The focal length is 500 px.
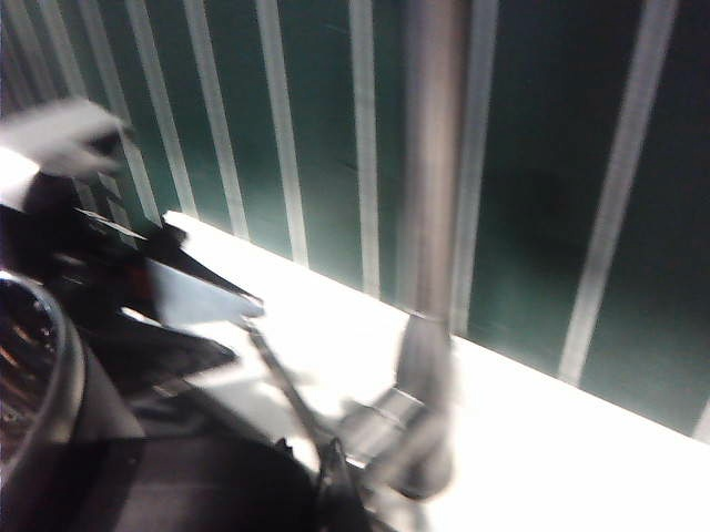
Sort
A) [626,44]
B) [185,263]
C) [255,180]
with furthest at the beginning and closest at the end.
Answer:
[255,180], [185,263], [626,44]

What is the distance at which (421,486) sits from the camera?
0.327 meters

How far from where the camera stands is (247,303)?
0.881 feet

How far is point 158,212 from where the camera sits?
537 millimetres

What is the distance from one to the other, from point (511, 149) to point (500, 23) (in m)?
0.063

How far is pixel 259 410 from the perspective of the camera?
38.9cm

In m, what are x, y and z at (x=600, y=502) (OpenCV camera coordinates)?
(0.152, 0.151, 0.322)

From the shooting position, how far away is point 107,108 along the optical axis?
0.497 meters

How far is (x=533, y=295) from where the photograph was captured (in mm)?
314

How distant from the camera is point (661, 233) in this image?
0.830 feet

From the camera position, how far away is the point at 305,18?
1.020ft

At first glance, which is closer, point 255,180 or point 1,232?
point 1,232

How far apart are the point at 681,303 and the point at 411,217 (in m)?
0.151

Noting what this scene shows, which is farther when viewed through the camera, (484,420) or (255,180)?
(255,180)

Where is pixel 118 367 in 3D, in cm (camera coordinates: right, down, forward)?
(-11.4, 4.8, 23.8)

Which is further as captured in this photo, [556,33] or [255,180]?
[255,180]

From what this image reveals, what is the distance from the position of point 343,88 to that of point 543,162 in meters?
0.132

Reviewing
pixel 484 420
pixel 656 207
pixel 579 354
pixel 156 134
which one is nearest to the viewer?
pixel 656 207

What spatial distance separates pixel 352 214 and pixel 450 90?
0.573 feet

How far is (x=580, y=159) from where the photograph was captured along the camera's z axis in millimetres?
260

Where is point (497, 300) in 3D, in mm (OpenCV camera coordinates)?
(89, 24, 330)

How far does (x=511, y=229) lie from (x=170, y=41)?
11.78 inches

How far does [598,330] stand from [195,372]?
0.228 meters
